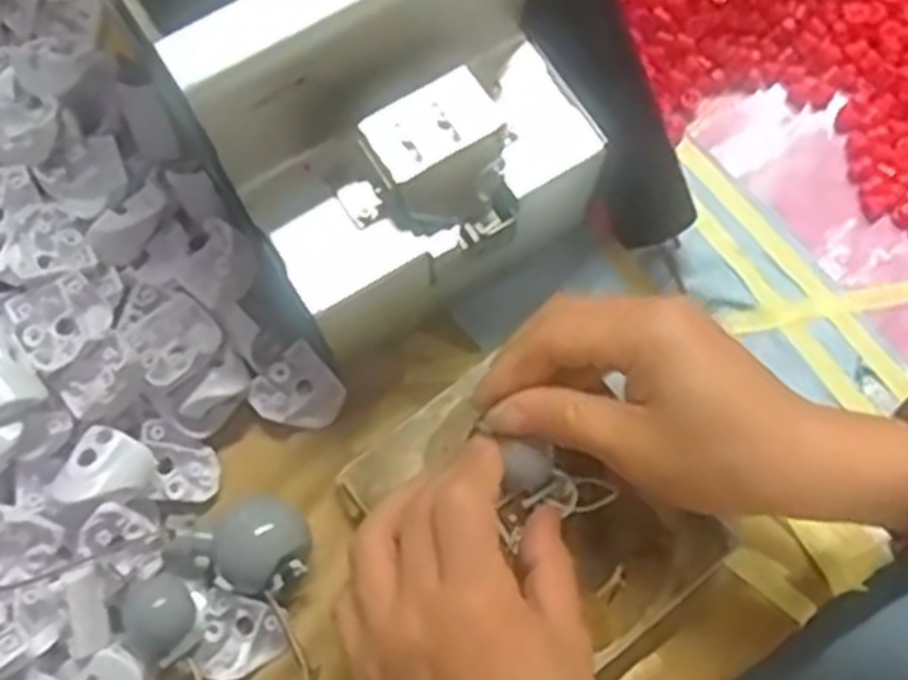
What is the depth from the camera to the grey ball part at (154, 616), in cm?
36.5
